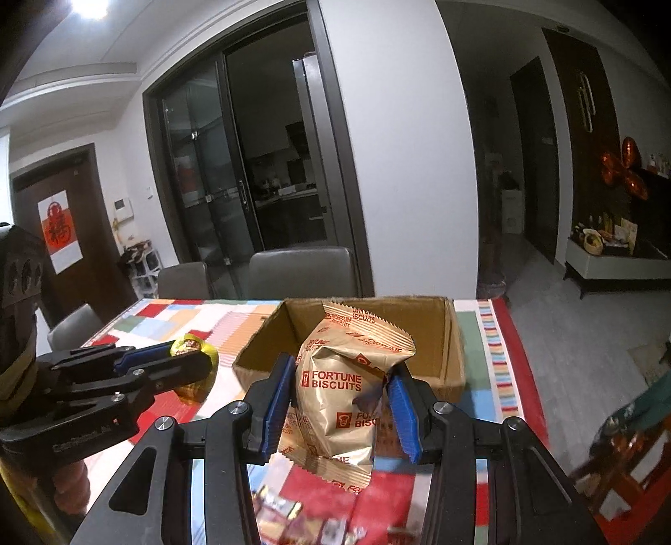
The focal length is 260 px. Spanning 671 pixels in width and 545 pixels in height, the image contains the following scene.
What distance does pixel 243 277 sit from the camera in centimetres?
187.7

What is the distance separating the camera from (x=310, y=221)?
11.261 ft

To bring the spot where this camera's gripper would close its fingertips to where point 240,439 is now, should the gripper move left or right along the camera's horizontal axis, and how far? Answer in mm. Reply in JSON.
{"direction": "left", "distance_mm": 31}

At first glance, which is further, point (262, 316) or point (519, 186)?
point (519, 186)

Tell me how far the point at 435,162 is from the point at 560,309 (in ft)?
4.637

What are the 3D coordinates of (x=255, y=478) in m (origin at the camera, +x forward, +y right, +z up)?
(0.260, -0.111, -0.251)

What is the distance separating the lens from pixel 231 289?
195.6 centimetres

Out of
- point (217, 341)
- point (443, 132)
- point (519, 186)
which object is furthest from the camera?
point (519, 186)

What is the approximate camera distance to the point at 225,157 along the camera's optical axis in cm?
141.4

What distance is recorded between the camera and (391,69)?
86.5cm

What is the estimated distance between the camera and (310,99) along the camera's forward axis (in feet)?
4.045

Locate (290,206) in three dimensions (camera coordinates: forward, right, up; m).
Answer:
(3.405, -0.673, 1.131)

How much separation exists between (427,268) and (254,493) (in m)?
1.284

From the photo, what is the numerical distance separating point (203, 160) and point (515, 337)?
193.5 cm

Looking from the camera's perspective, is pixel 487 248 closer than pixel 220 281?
Yes

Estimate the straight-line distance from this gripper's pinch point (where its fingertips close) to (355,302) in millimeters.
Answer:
211

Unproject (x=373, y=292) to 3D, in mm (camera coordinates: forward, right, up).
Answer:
(1498, 197, -23)

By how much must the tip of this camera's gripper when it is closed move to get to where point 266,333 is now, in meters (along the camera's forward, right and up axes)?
(0.191, -0.094, -0.021)

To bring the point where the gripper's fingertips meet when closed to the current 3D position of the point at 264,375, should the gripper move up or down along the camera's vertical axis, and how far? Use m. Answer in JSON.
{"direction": "down", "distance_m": 0.047}

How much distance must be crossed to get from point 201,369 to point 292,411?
0.065 metres

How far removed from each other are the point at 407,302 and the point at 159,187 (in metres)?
2.083

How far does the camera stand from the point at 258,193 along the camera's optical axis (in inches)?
141.50

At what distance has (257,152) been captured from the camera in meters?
3.298

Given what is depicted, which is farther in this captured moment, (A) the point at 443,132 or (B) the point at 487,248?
(B) the point at 487,248

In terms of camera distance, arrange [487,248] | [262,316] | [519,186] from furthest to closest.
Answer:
[519,186] → [487,248] → [262,316]

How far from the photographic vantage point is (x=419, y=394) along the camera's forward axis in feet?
0.275

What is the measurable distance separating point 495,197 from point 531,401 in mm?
3273
